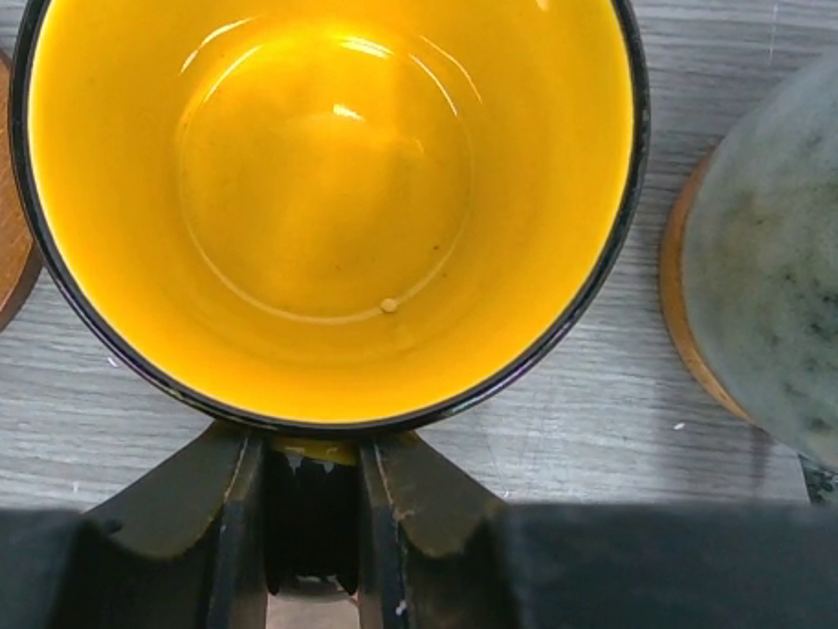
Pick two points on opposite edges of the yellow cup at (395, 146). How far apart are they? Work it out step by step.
Physical size ≈ 8.8 cm
Edge pixels: (13, 146), (644, 146)
Size in the image = 644 − 13 = 631 px
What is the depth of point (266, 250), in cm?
14.1
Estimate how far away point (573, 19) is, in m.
0.104
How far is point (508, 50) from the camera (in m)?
0.116
